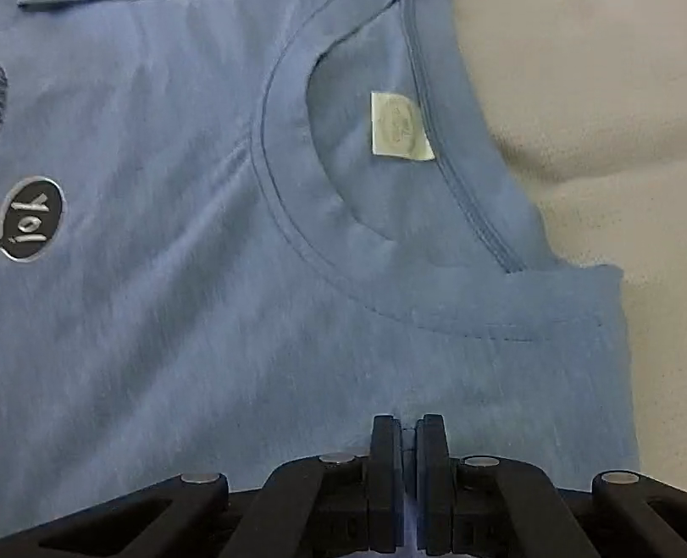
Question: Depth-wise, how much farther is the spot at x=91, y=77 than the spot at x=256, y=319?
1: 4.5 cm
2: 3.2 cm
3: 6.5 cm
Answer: 3

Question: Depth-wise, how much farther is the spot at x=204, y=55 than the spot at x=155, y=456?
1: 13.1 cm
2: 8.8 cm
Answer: 2

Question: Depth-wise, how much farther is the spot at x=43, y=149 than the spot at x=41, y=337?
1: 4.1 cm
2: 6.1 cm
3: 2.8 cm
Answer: 1

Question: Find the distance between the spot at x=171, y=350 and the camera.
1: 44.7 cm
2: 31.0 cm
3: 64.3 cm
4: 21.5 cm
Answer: 4

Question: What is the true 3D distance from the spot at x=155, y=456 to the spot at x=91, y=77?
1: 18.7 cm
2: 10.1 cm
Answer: 1

